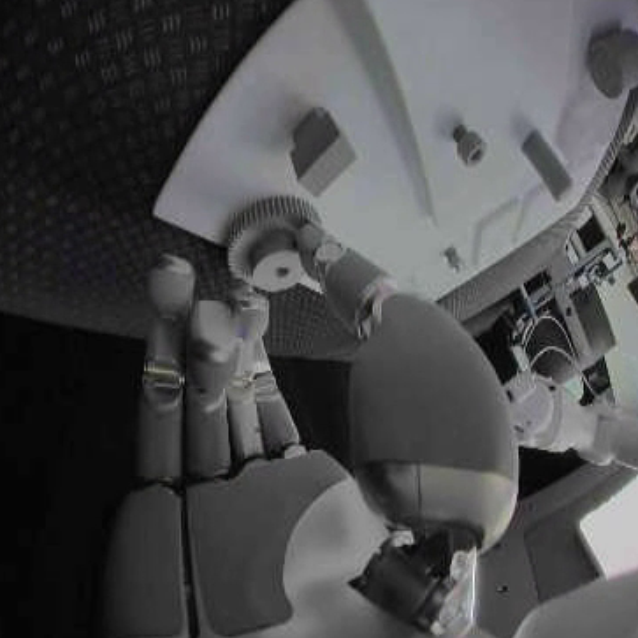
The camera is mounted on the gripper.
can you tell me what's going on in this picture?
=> a robot hand with jointed fingers is reaching toward a gear by the edge of a pale board that has a few blocks and pegs on it.
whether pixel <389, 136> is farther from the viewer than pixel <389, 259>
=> No.
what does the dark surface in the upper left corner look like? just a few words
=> dark, with a repeating textured pattern
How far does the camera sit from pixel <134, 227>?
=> ~101 mm.
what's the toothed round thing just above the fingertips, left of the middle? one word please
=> gear
